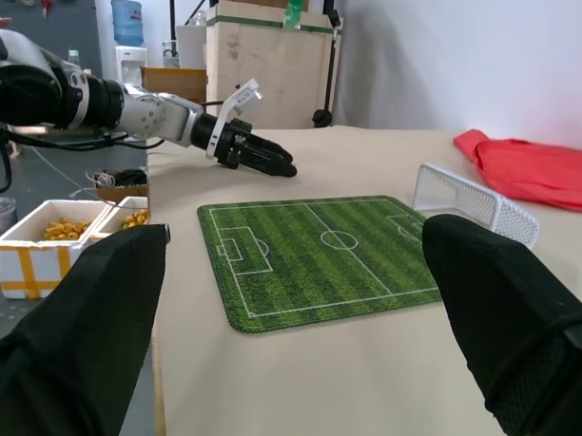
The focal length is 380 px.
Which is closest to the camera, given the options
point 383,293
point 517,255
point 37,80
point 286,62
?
point 517,255

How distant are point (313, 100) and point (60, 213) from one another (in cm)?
122.9

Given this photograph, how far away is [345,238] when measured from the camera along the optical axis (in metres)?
0.347

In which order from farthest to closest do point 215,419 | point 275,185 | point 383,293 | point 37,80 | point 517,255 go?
1. point 275,185
2. point 37,80
3. point 383,293
4. point 215,419
5. point 517,255

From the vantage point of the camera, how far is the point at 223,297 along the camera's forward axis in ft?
0.824

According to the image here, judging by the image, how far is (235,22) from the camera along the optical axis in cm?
111.1

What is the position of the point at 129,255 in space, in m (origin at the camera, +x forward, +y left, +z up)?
(0.077, 0.034, -0.008)

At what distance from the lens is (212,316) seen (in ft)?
0.773

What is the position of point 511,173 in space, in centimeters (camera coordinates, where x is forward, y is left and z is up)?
(54.7, -32.1, 6.5)

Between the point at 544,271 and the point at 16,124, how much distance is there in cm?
43.9

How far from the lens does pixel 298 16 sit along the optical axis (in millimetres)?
1132

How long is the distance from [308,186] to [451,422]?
1.100ft

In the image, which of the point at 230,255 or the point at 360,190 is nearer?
the point at 230,255

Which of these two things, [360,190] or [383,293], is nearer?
[383,293]

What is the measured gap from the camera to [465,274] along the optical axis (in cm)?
8.2

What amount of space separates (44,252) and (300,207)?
51.11 inches

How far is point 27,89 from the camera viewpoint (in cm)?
33.8

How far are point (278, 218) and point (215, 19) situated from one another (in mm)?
982

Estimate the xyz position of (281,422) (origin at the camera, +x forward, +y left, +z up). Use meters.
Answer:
(0.171, 0.004, -0.094)

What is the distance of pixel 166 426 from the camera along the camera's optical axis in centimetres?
16.4

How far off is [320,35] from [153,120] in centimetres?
89.7

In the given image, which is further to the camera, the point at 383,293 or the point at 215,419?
the point at 383,293

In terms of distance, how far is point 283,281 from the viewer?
0.275 metres
